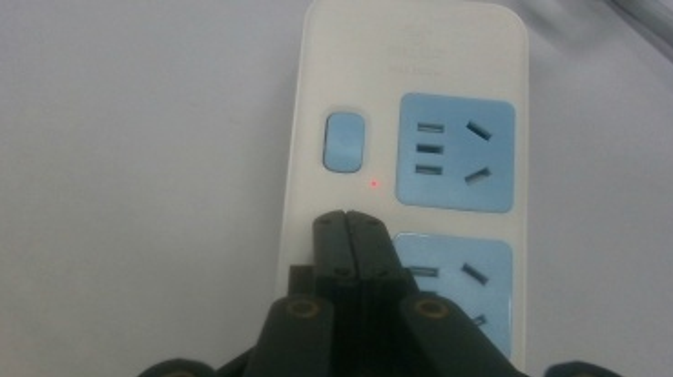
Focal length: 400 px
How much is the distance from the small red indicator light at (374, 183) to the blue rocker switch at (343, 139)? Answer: Best guess: 1.6 cm.
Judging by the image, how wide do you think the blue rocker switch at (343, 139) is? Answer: It's about 1.1 cm across.
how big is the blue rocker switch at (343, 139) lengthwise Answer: Somewhere around 1.8 cm.
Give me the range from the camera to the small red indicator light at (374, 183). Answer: It's roughly 11.4 cm from the lens.
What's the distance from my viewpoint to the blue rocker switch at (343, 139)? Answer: Close to 11.6 cm.
